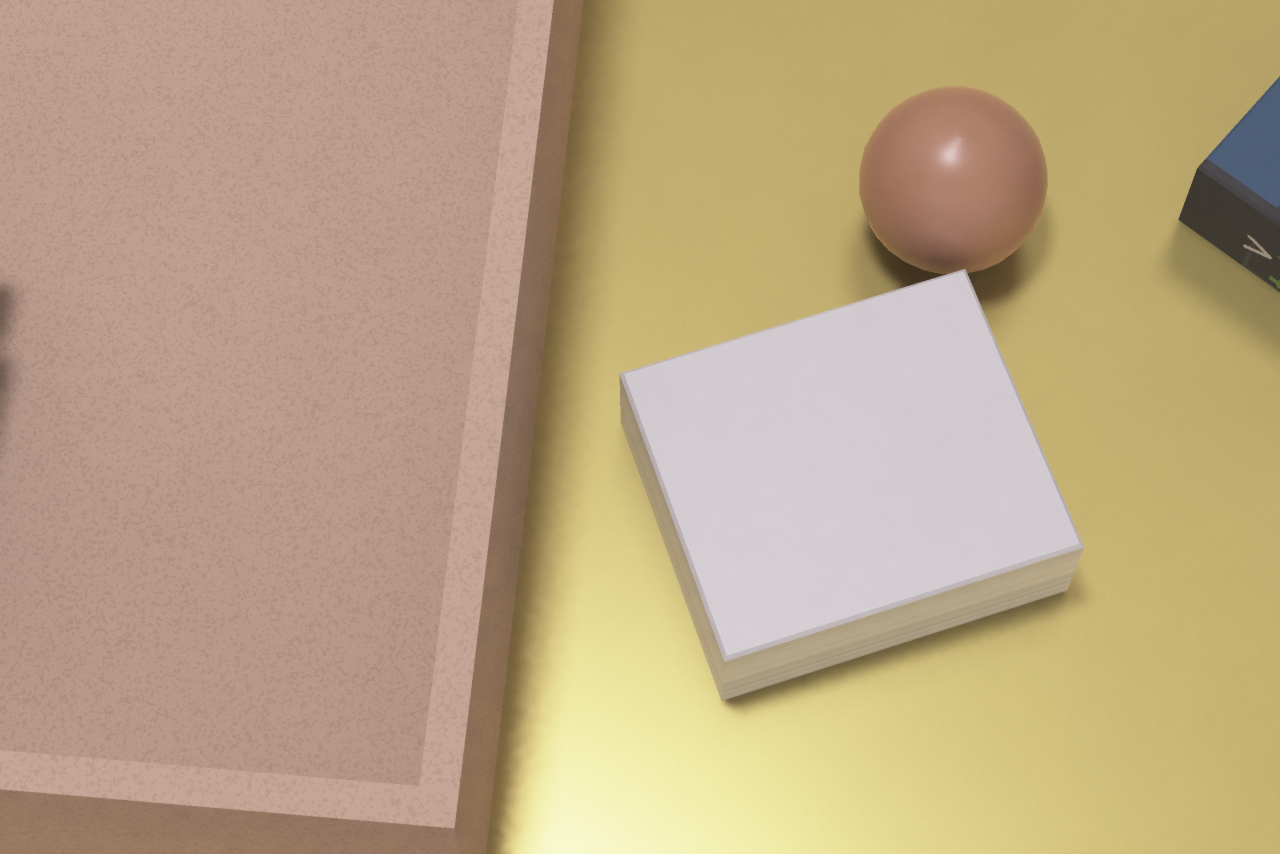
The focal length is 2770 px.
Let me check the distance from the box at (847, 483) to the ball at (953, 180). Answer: Approximately 0.073 metres
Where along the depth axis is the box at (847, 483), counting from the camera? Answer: Approximately 0.593 metres
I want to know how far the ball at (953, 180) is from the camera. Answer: Approximately 0.609 metres
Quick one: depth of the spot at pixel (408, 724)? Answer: Approximately 0.597 metres
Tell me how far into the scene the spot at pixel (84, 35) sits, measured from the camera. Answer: Approximately 0.668 metres
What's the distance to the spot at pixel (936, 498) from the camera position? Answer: Approximately 0.592 metres
